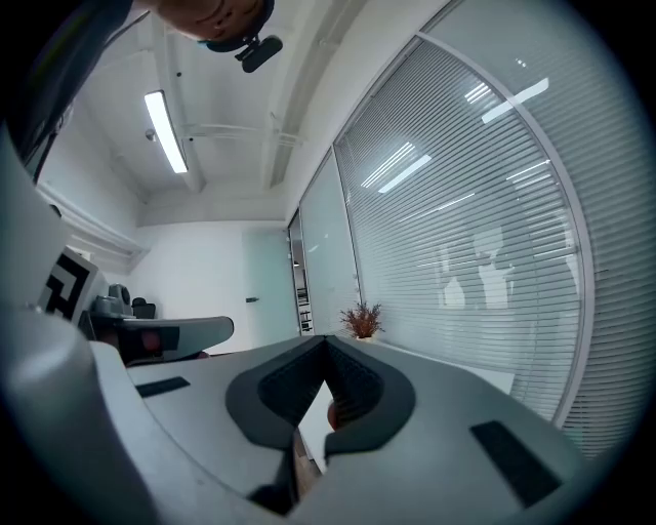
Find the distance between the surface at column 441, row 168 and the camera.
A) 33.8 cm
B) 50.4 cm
B
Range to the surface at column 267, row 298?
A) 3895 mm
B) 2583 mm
B
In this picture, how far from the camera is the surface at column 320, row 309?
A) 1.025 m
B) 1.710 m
B
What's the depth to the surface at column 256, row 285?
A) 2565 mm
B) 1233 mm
A
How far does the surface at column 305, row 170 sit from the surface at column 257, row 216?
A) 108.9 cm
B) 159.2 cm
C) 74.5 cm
B
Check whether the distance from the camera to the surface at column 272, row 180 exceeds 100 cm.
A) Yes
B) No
A
